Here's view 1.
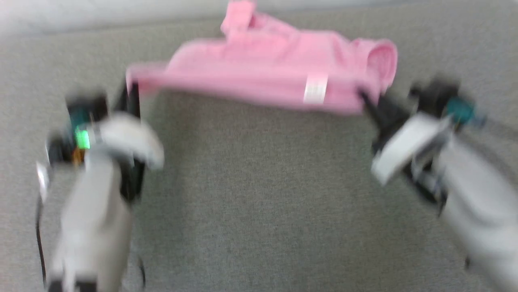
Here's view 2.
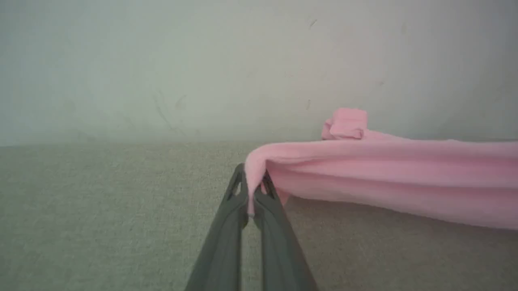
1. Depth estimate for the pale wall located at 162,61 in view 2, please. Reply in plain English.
The distance between the lens and the pale wall located at 162,61 in view 2 is 29.9 cm.
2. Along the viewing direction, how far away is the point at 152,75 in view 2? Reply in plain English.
Along the camera's viewing axis, the point at 152,75 in view 2 is 31.3 cm out.
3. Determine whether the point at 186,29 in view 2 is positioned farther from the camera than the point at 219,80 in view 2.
No.
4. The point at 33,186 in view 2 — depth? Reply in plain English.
Measured from the camera, the point at 33,186 in view 2 is 19.5 cm away.
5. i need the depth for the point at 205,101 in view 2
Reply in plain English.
The camera's distance to the point at 205,101 in view 2 comes out to 34.8 cm.
